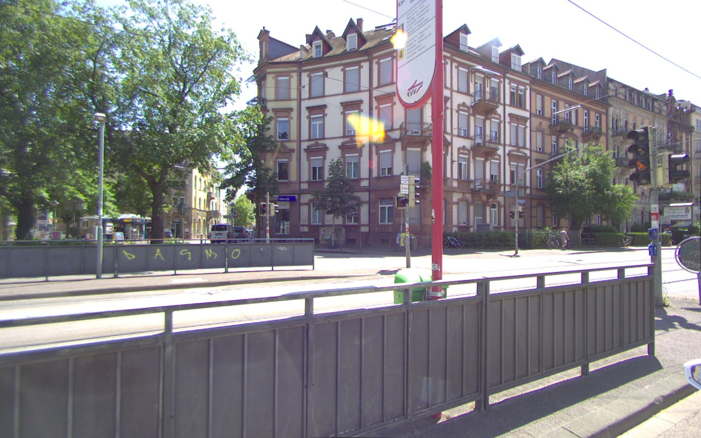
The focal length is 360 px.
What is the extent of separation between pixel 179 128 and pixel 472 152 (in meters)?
23.6

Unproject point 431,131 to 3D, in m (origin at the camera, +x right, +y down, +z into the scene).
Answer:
(0.56, -0.62, 2.57)

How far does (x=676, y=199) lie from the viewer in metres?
48.1

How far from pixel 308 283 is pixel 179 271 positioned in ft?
13.2

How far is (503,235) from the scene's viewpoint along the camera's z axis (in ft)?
91.3

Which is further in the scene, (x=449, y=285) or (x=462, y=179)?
(x=462, y=179)

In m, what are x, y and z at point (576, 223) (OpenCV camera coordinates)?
(20.32, 0.20, 32.76)

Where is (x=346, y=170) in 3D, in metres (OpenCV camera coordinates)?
(-0.58, -4.31, 31.43)

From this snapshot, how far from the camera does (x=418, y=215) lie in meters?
28.3

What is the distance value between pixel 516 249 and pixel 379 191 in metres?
11.0

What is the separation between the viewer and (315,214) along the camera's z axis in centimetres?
3197

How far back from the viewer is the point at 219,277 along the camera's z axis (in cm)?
926

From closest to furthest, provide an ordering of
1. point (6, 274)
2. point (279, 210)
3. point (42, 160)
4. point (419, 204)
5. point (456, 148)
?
1. point (6, 274)
2. point (42, 160)
3. point (419, 204)
4. point (456, 148)
5. point (279, 210)

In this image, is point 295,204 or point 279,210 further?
point 279,210

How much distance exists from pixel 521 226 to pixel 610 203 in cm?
721

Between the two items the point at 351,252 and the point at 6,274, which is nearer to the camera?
the point at 6,274

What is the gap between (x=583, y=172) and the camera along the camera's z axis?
3146 centimetres

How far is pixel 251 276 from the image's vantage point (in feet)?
31.4

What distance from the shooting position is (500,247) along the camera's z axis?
85.9ft

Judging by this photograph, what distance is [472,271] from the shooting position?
40.3 ft

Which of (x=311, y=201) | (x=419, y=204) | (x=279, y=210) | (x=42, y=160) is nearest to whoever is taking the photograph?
(x=42, y=160)

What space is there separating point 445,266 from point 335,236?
17734 millimetres

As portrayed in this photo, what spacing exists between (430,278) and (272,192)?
78.7ft
